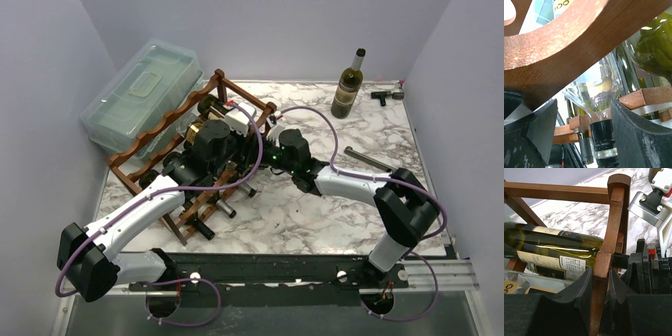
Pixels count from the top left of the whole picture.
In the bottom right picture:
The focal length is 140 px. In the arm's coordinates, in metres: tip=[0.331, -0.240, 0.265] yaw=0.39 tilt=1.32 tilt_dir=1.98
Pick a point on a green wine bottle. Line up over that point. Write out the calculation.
Green wine bottle: pixel (547, 246)
Going straight down, the gripper lands at: (601, 271)
Offset right in the picture ≈ -0.103 m
Offset up in the picture ≈ 0.065 m
Picture right, in the arm's axes = (cos(yaw), sin(yaw)) = (cos(0.39), sin(0.39)) = (0.925, 0.380)
Picture up, in the arm's axes = (-sin(yaw), cos(yaw)) = (-0.380, 0.925)
Move = offset right × picture right + offset up × picture up = -0.103 × (0.925, 0.380) + 0.065 × (-0.380, 0.925) = (-0.120, 0.021) m
Target = tip + move = (0.331, -0.240) + (-0.120, 0.021) = (0.211, -0.219) m
Distance to move = √((-0.120)² + 0.021²) = 0.122 m
Lined up before moving (within 0.02 m)? 0.122 ≥ 0.02, so no
